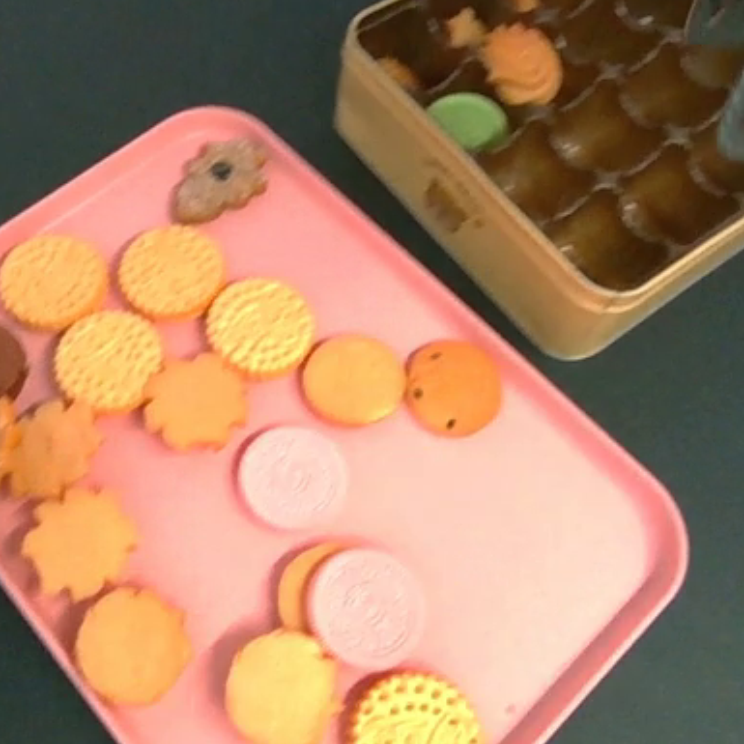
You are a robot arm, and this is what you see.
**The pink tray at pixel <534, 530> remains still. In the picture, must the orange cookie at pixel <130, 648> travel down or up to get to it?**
up

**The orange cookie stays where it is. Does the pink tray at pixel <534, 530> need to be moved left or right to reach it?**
left

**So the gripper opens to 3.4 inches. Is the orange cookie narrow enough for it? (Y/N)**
Y

